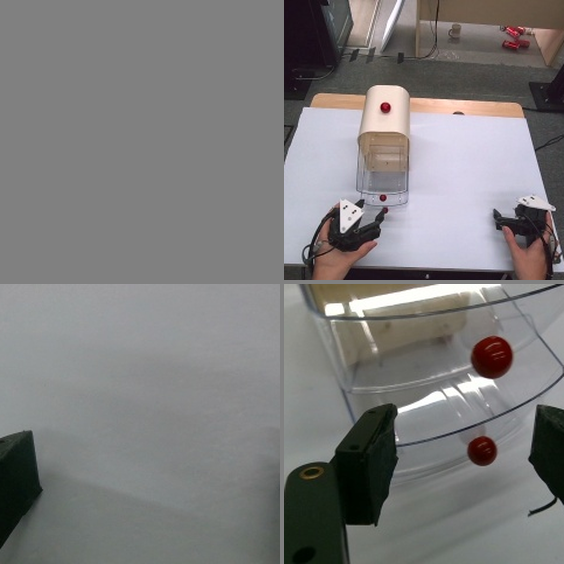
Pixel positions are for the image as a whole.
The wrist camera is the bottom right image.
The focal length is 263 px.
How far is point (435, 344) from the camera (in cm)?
26.1
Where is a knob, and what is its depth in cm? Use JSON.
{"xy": [482, 451], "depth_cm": 14.8}
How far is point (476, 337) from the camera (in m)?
0.269
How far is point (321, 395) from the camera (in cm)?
21.9
